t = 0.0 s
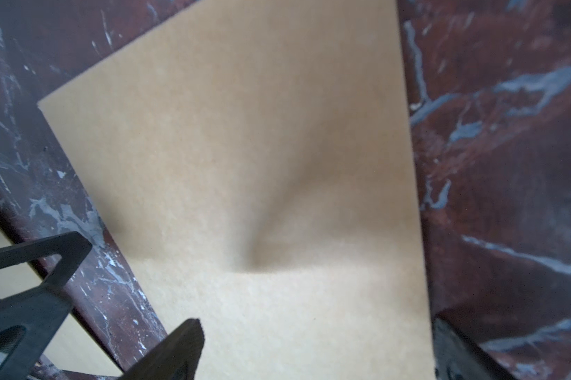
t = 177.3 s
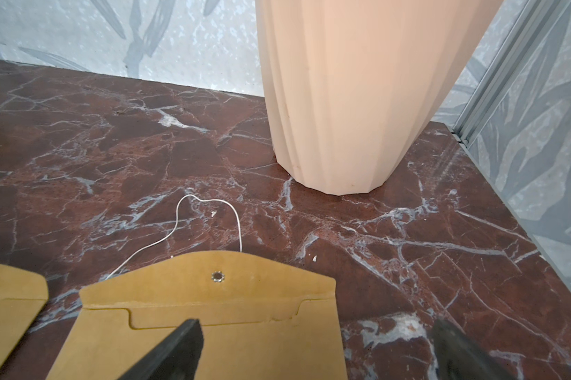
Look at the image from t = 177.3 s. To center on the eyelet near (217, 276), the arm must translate left.
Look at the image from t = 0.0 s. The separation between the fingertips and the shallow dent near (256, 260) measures 0.040 metres.
